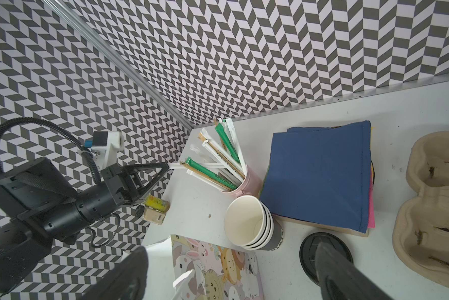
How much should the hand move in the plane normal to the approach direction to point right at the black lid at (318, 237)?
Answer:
18.9 centimetres right / 18.5 centimetres down
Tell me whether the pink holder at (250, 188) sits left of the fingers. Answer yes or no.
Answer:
no
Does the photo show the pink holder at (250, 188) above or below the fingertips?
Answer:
above
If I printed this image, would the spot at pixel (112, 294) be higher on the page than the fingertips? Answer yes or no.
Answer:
no
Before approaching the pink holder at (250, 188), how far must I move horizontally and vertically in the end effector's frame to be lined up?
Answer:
8.0 centimetres right / 16.2 centimetres down
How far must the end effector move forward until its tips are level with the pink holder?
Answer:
27.7 centimetres
